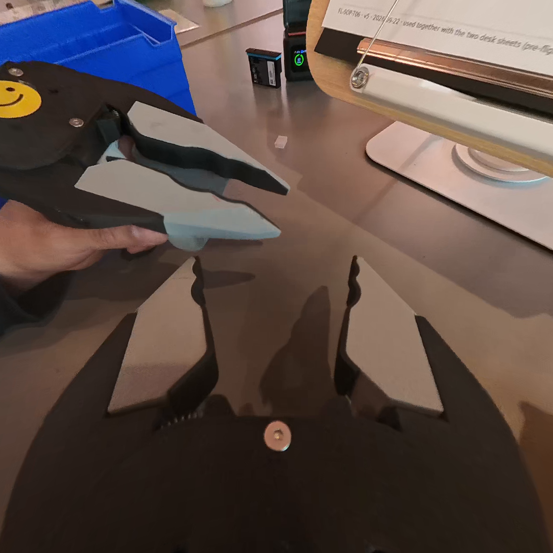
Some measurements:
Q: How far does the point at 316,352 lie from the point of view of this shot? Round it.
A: 16 cm
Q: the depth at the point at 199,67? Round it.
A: 42 cm
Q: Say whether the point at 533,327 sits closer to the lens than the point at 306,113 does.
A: yes
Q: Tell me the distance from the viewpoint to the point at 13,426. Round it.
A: 16 cm
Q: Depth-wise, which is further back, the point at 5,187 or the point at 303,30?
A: the point at 303,30
